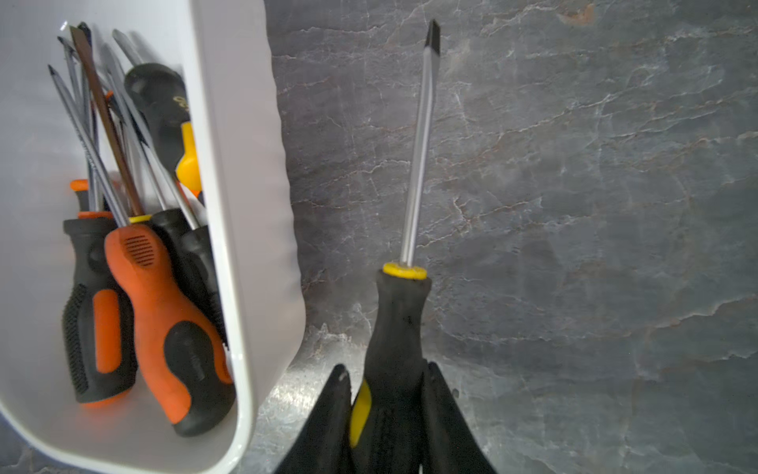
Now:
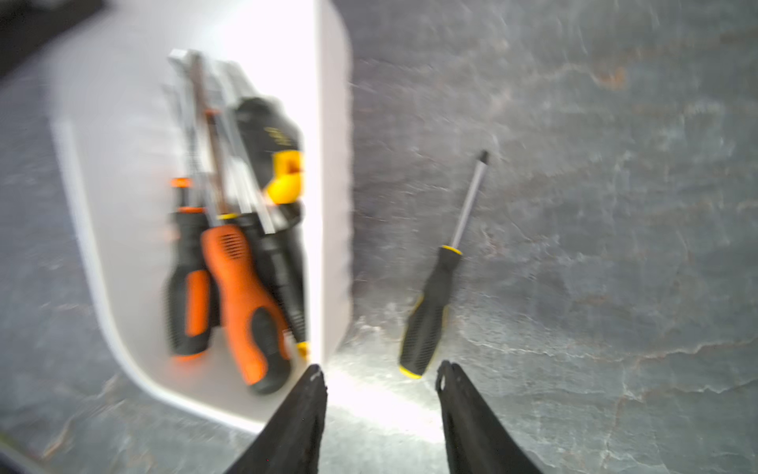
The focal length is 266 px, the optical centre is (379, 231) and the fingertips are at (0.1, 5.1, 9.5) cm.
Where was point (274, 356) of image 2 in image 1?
[207, 381]
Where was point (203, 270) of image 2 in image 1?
[113, 288]
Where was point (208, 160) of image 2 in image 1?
[111, 153]
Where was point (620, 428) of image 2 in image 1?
[638, 417]
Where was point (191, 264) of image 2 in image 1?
[94, 282]
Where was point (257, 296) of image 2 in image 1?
[177, 308]
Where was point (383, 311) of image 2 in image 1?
[347, 314]
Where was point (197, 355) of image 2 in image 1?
[116, 397]
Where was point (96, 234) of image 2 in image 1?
out of view
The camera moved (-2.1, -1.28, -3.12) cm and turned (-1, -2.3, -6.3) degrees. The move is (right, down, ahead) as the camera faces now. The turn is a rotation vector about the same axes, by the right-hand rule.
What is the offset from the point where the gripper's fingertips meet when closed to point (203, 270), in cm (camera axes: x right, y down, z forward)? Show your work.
In image 1: (113, 288)
Lens distortion: small
With the camera's turn undone = (113, 288) rotated by (1, 2.3, 6.3) degrees = (130, 253)
Parallax in x = 130 - 203 = -73 px
Pixels from centre = 130 - 379 = -249 px
Depth = (focal length × move right - pixels from centre × move ahead) / parallax = (266 × (-2.1) - (-249) × (-3.12)) / (-73) = (-558.6 - 776.88) / (-73) = -1335.48 / (-73) = 18.3 cm
Right of the camera ≈ -12.1 cm
Down from the camera ≈ 2.5 cm
Offset = (right, down, depth) - fingertips = (-12.1, 2.5, 18.3) - (0.1, 5.1, 9.5) = (-12.2, -2.6, 8.8) cm
Between the fingers? no
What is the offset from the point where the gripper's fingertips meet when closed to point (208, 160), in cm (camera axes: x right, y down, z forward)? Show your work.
In image 1: (111, 153)
Lens distortion: small
With the camera's turn undone = (111, 153) rotated by (1, 2.3, 6.3) degrees = (140, 123)
Parallax in x = 140 - 208 = -68 px
Pixels from centre = 140 - 379 = -239 px
Depth = (focal length × move right - pixels from centre × move ahead) / parallax = (266 × (-2.1) - (-239) × (-3.12)) / (-68) = (-558.6 - 745.68) / (-68) = -1304.28 / (-68) = 19.2 cm
Right of the camera ≈ -12.4 cm
Down from the camera ≈ -4.7 cm
Offset = (right, down, depth) - fingertips = (-12.4, -4.7, 19.2) - (0.1, 5.1, 9.5) = (-12.5, -9.8, 9.7) cm
Between the fingers? no
